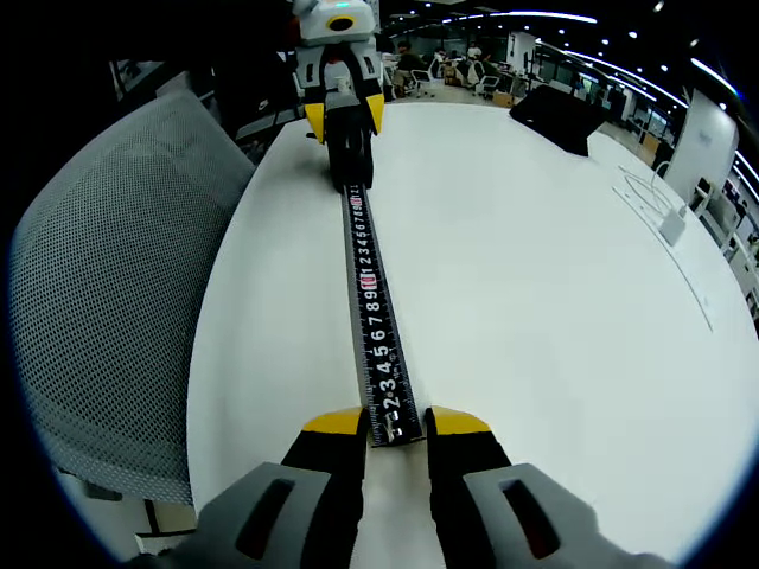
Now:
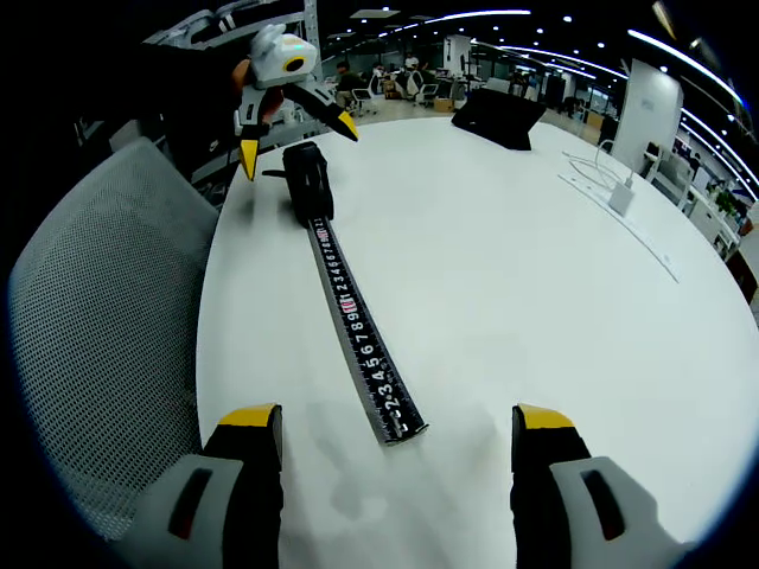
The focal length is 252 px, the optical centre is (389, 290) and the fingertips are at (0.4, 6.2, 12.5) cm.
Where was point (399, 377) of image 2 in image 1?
[406, 374]
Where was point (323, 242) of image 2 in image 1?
[355, 210]
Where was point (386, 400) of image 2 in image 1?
[385, 397]
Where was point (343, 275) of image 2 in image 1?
[369, 248]
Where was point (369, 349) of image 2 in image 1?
[380, 334]
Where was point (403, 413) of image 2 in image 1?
[402, 416]
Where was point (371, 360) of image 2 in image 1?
[380, 349]
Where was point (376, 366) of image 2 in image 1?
[384, 356]
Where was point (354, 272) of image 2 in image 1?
[382, 246]
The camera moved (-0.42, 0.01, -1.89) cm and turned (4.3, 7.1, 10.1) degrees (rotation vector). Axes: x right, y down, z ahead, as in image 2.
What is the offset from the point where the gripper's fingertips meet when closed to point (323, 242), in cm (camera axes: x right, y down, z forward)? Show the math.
Match in image 1: (355, 210)
Lens distortion: small
Corrected for the turn = (355, 210) rotated by (-4.3, -7.1, -10.1) degrees = (312, 238)
Parallax in x = 312 - 323 = -11 px
Pixels from centre = 312 - 389 = -77 px
Depth = (focal length × move right - pixels from centre × move ahead) / parallax = (252 × (-0.42) - (-77) × (-1.89)) / (-11) = (-105.84 - 145.53) / (-11) = -251.37 / (-11) = 22.9 cm
Right of the camera ≈ -6.3 cm
Down from the camera ≈ -4.6 cm
Offset = (right, down, depth) - fingertips = (-6.3, -4.6, 22.9) - (0.4, 6.2, 12.5) = (-6.7, -10.8, 10.4) cm
Between the fingers? no
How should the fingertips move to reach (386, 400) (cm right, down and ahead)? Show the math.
Match in image 1: (385, 397)
Lens distortion: too large to triangulate
Depth ≈ 13.6 cm
Right of the camera ≈ -0.2 cm
Down from the camera ≈ 6.3 cm
Offset = (right, down, depth) - fingertips = (-0.2, 6.3, 13.6) - (0.4, 6.2, 12.5) = (-0.6, 0.1, 1.1) cm
Between the fingers? maybe
